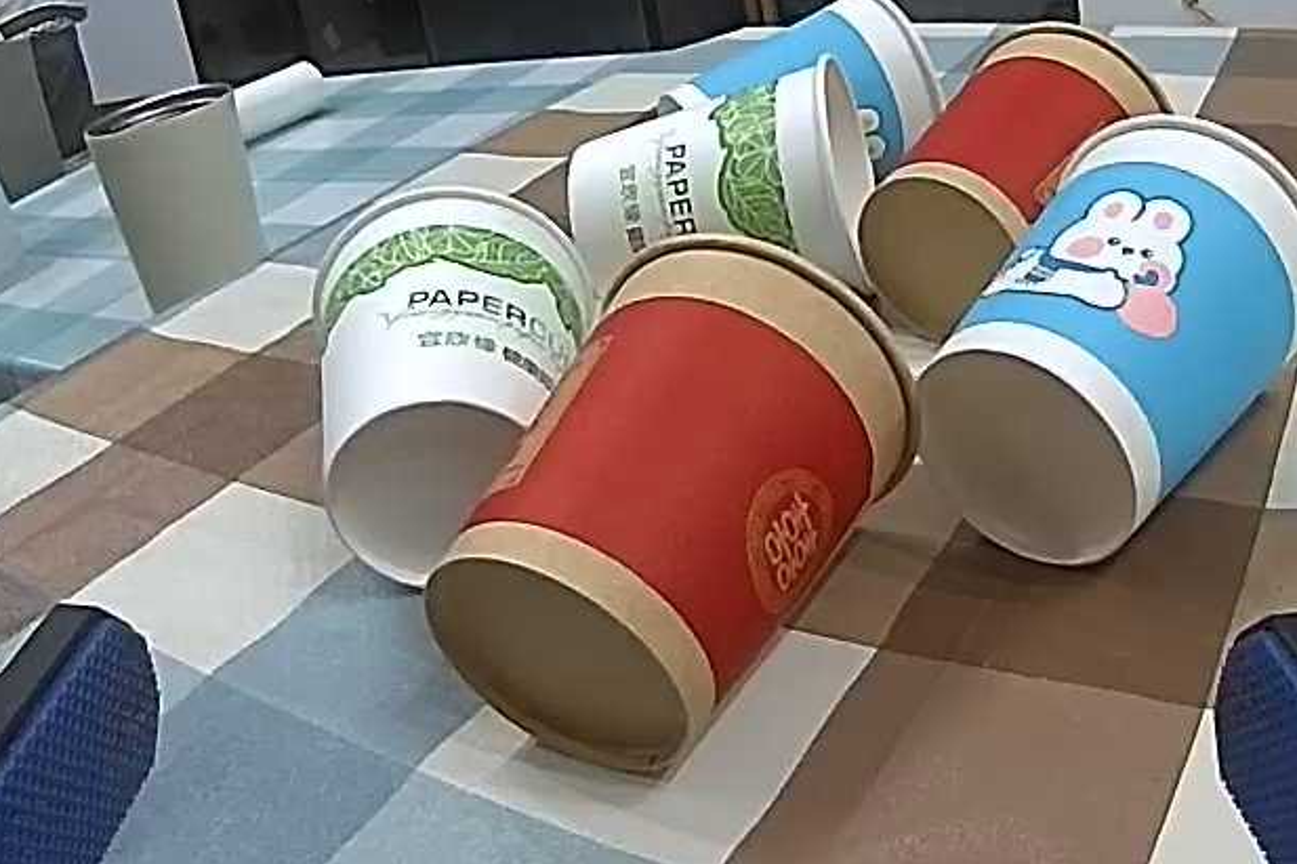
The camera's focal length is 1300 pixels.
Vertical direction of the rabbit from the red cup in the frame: up
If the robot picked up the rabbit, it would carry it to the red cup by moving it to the left in the frame.
